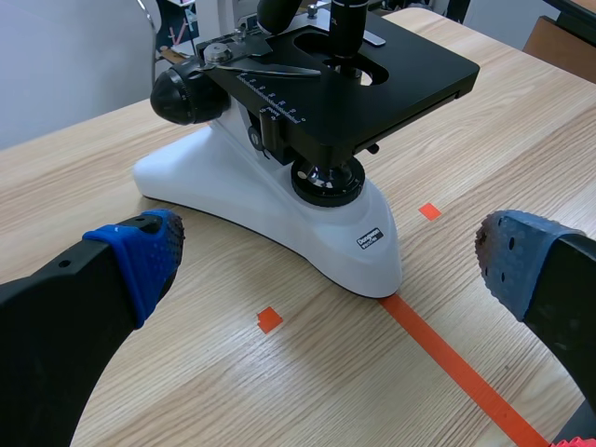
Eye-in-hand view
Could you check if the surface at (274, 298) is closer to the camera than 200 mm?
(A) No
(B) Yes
(A) No
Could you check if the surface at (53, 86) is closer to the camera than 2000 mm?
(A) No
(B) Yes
(B) Yes
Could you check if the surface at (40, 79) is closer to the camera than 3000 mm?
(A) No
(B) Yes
(B) Yes
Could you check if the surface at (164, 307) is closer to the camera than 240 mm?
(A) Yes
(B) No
(B) No
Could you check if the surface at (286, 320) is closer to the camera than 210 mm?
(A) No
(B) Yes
(A) No
